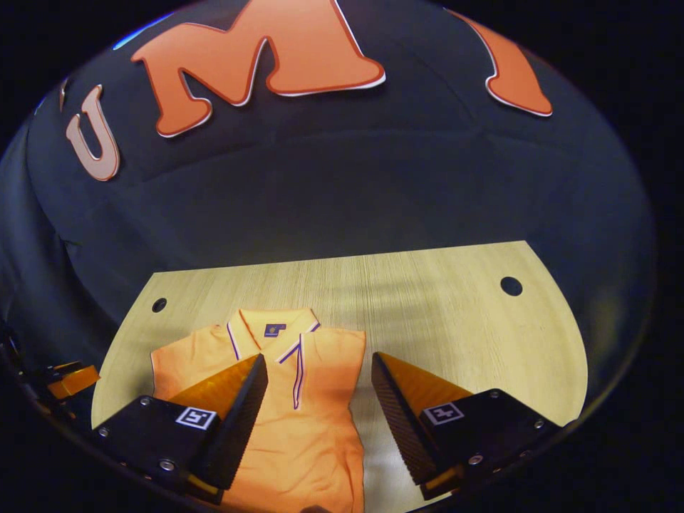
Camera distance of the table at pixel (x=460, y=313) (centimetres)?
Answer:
Estimated at 34.4 centimetres.
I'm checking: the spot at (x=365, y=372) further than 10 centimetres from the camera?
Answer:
Yep
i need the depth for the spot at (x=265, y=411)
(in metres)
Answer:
I'd estimate 0.239 metres.
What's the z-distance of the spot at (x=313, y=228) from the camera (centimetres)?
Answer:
Somewhere near 42.7 centimetres.
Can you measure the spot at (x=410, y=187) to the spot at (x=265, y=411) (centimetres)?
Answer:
I'd say 44.5 centimetres.
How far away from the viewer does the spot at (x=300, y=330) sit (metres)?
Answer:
0.348 metres or so.
